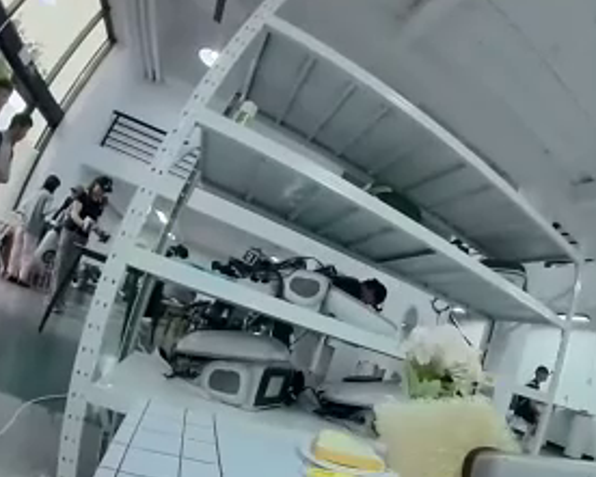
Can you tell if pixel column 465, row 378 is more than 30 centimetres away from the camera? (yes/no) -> yes
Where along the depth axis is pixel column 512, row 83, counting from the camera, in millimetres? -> 1852 millimetres
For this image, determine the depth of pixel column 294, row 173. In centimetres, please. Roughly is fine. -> 103 centimetres
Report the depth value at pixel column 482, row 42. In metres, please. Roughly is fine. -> 1.74 metres
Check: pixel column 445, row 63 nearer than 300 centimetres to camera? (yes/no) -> yes
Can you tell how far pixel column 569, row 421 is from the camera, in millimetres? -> 3075 millimetres
